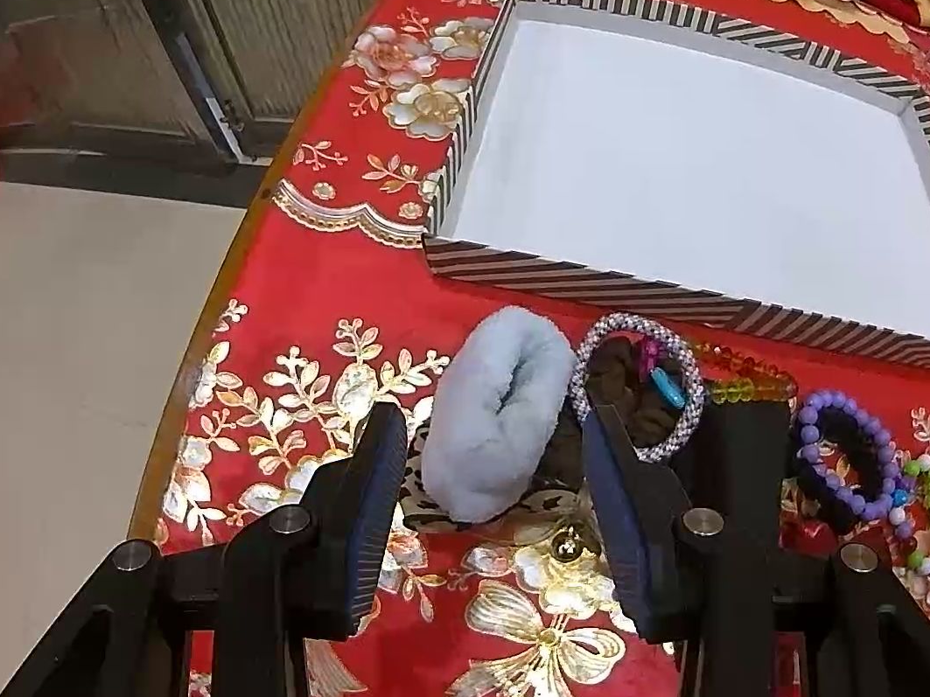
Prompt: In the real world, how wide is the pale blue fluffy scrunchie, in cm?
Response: 4.2

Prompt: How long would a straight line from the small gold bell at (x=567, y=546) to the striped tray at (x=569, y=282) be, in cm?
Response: 11.4

